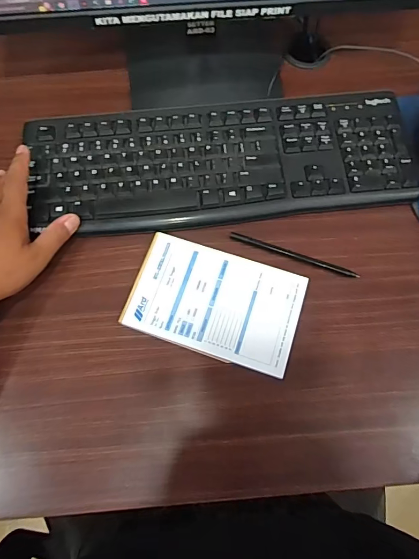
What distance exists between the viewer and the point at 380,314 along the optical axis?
393 millimetres

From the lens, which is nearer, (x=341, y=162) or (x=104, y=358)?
(x=104, y=358)

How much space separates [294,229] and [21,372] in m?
0.316

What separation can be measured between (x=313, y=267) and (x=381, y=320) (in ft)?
0.280

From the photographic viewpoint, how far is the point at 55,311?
15.68 inches

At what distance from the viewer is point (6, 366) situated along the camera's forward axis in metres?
0.378

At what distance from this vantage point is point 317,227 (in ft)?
1.406

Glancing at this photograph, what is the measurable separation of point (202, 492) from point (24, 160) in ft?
1.201

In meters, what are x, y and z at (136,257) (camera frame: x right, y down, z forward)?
(-0.078, -0.024, 0.414)

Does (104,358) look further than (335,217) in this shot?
No

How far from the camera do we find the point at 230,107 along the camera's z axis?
0.457 metres

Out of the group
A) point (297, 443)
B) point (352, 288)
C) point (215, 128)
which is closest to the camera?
point (297, 443)

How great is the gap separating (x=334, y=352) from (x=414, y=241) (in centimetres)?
15.8

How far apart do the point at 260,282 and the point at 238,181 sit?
0.116 meters

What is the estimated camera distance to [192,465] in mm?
354

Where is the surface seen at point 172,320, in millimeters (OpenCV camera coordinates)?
(-37, 40, 386)

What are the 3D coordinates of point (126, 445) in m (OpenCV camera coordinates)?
(-0.076, 0.152, 0.357)

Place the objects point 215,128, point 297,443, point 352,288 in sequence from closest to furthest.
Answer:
point 297,443, point 352,288, point 215,128

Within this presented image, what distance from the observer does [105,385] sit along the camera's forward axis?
372 mm

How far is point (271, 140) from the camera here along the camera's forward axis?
43.9 cm

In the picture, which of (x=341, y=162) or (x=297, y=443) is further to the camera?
(x=341, y=162)

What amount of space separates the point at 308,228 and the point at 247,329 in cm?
13.5

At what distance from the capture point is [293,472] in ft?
1.130
